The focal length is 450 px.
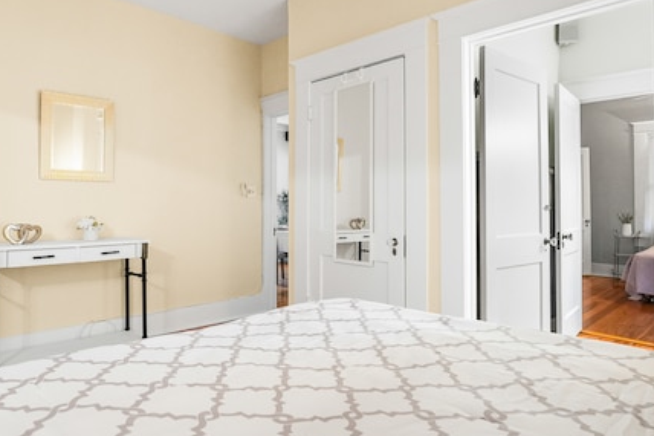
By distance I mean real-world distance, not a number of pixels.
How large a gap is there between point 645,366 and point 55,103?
3.72 metres

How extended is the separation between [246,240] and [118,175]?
1.55 m

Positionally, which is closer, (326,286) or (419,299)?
(419,299)

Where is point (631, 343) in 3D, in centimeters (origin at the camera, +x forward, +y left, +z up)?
(406, -240, -99)

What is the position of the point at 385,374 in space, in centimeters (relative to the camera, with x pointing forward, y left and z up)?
(124, -14, -41)

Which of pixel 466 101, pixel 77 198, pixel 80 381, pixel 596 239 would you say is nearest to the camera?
pixel 80 381

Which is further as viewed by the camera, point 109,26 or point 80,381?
point 109,26

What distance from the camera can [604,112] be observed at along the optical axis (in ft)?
25.9

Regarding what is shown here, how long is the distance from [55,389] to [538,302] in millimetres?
3294

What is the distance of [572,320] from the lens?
4025 millimetres

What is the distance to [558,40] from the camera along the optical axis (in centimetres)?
449

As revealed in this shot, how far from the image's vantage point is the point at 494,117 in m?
3.10

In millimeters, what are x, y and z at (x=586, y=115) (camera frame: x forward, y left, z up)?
(8164, -4232, 1728)

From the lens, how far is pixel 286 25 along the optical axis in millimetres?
4333

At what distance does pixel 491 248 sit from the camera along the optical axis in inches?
120

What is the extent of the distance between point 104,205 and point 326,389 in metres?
3.12

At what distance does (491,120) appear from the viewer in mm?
3070

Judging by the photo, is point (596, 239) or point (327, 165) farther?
point (596, 239)

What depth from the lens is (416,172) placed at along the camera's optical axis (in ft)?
9.79

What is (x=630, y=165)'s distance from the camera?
793 centimetres

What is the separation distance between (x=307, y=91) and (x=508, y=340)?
2571 millimetres

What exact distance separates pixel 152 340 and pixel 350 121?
2.34m

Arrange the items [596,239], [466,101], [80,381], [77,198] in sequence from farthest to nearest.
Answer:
[596,239], [77,198], [466,101], [80,381]
